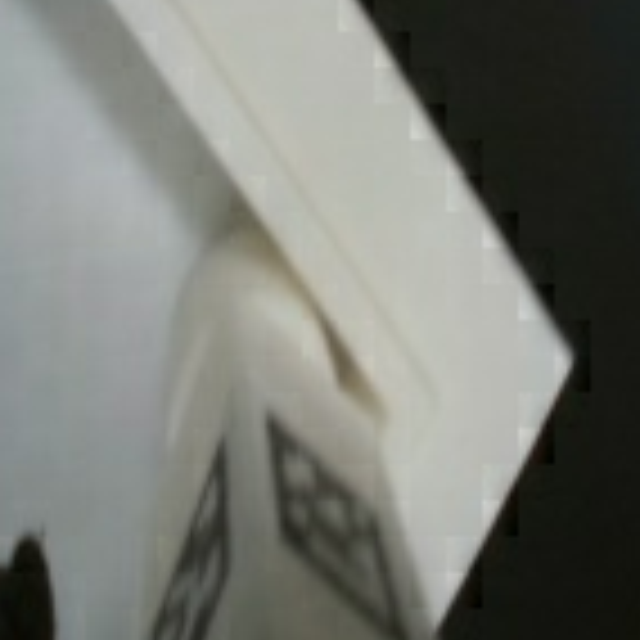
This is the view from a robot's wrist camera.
<question>Please tell me the depth of pixel (101, 480) as seen from the camera.
[A] 16.7 centimetres [B] 8.0 centimetres</question>
<answer>A</answer>
<question>Tell me how far into the scene pixel (277, 385) sits, measured from the camera.
[A] 6.7 centimetres [B] 11.6 centimetres</question>
<answer>B</answer>
<question>which of pixel (380, 132) and pixel (597, 191) does the camera see from farther away
[A] pixel (380, 132) [B] pixel (597, 191)</question>
<answer>B</answer>
